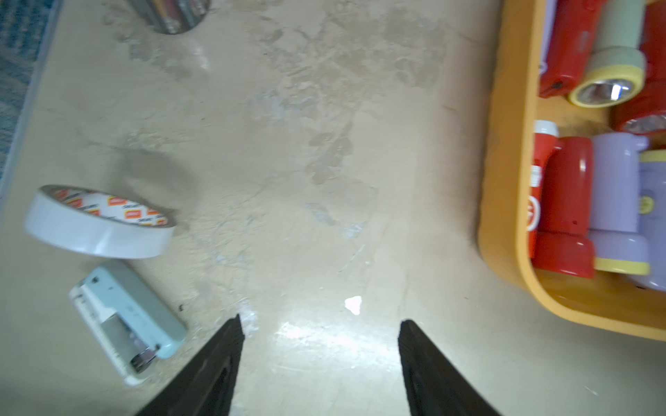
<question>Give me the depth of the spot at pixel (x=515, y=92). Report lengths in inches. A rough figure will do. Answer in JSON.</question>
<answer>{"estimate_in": 8}</answer>
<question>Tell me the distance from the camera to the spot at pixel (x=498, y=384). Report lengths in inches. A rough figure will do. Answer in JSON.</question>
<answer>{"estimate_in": 9}</answer>
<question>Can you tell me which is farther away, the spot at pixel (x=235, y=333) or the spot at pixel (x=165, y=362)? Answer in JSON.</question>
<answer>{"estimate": "spot at pixel (x=165, y=362)"}</answer>
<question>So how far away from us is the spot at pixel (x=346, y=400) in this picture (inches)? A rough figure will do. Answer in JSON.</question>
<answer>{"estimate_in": 9}</answer>
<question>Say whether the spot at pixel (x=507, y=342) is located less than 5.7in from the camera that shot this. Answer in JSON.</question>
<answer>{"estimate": false}</answer>
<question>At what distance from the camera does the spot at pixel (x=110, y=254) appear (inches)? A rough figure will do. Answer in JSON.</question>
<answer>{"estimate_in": 7}</answer>
